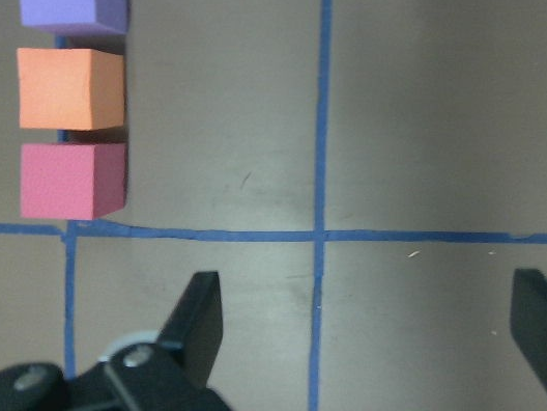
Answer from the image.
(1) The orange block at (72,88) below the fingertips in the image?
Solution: no
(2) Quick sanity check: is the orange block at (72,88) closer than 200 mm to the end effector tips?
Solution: no
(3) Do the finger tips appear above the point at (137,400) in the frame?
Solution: yes
